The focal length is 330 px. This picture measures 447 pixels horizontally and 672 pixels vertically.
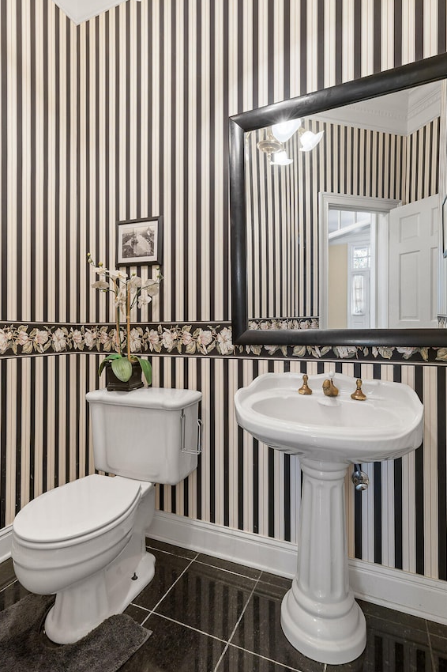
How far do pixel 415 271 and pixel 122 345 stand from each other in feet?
4.85

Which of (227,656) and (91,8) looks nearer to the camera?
(227,656)

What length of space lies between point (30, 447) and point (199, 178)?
5.34ft

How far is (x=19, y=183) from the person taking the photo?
1685mm

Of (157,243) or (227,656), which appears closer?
(227,656)

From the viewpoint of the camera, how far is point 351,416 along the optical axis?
49.9 inches

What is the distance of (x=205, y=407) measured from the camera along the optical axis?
5.46 ft

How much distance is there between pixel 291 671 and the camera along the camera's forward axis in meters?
1.08

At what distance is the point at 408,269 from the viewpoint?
1.28 metres

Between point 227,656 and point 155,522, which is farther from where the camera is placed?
point 155,522

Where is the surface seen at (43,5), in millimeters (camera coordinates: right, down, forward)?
(-961, -1758, 1772)

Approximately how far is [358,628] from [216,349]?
1.17m

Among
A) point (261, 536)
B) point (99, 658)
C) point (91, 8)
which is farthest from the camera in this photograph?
point (91, 8)

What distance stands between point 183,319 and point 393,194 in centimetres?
108

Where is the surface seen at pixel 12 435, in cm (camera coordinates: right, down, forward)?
(-104, 49, 168)

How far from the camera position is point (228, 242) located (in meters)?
1.59

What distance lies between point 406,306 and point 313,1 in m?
1.36

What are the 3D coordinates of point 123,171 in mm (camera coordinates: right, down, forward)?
(-558, -922, 1865)

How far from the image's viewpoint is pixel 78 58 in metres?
1.98

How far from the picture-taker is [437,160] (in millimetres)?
1227

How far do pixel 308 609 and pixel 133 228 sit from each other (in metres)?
1.85

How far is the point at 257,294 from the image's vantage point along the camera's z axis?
1.54 meters

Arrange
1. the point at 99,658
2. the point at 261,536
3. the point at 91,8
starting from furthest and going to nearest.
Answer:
the point at 91,8 → the point at 261,536 → the point at 99,658
